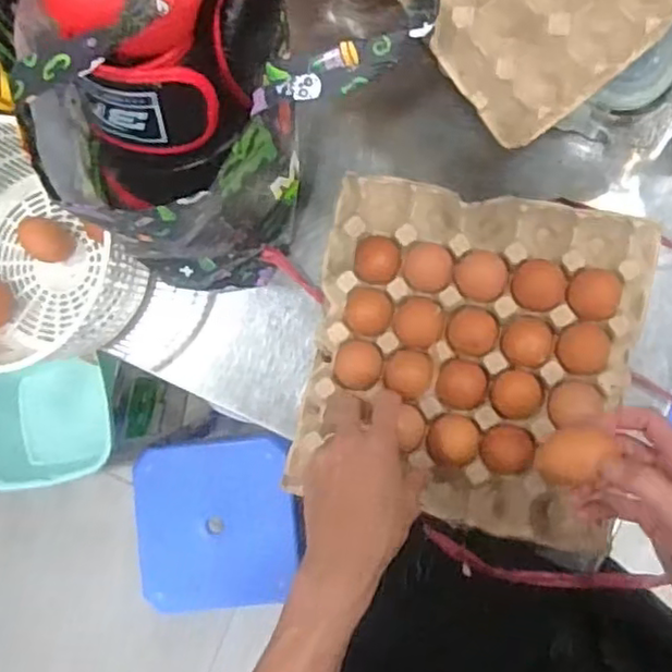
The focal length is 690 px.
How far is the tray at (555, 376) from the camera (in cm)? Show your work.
Edges: (506, 196), (448, 523)
Physical span ≈ 29.6 cm
Span in the image = √((506 − 448)² + (523 − 196)²) = 332 px
Depth = focal length × physical span ÷ span in the image = 690 × 29.6 ÷ 332 = 61.5 cm
